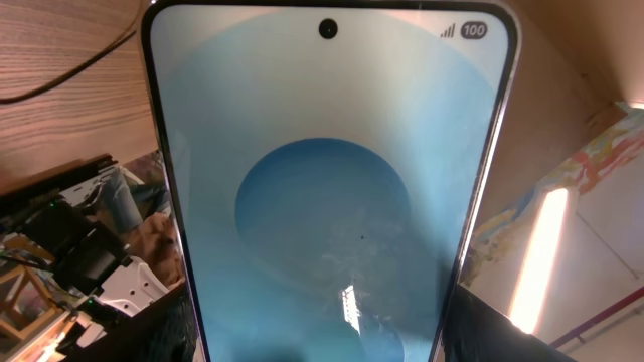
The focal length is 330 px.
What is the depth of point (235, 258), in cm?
8.3
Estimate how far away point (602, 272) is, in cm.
215.5
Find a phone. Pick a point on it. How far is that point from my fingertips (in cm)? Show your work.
Where the fingertips would meet: pixel (319, 297), depth: about 9.5 cm
Phone: pixel (329, 100), depth: about 6.8 cm
Forward = object depth - fingertip depth = 6.8 - 9.5 = -2.7 cm
Right of the fingertips: about 0.2 cm
Down from the fingertips: about -5.1 cm
Total distance = sqrt(forward^2 + right^2 + down^2) = sqrt((-2.7)^2 + 0.2^2 + (-5.1)^2) = 5.8 cm
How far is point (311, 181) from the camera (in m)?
0.075
